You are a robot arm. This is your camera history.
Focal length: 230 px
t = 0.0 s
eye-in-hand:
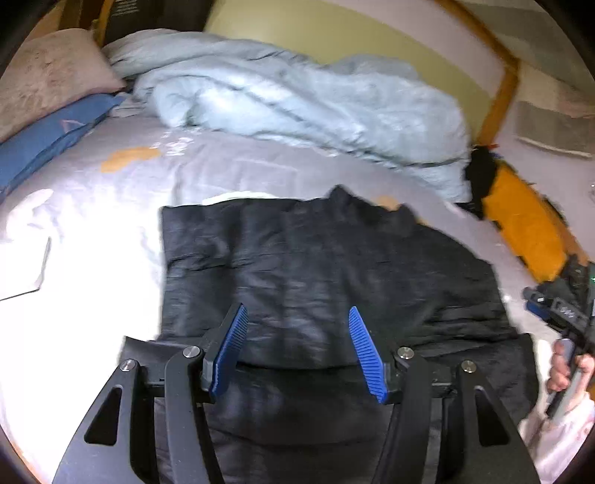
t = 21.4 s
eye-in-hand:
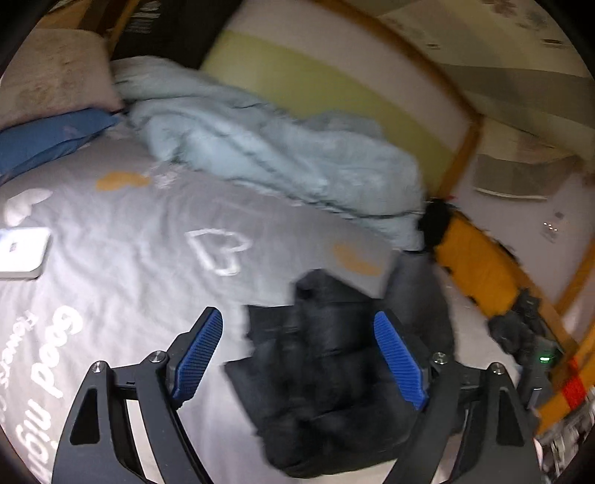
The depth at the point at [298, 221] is 24 in.
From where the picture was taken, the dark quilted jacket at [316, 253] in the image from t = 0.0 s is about 9 in away.
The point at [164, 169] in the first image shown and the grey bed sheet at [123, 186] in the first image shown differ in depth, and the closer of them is the grey bed sheet at [123, 186] in the first image shown.
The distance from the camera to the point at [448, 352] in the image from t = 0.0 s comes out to 7 in.
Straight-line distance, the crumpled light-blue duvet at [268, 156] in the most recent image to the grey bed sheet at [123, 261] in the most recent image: 19 in.
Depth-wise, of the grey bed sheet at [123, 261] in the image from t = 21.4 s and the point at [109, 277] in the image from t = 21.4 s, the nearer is the point at [109, 277] in the image from t = 21.4 s.
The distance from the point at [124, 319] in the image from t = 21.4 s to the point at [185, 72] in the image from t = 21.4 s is 30 in.
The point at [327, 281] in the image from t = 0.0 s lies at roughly 8 in from the camera.
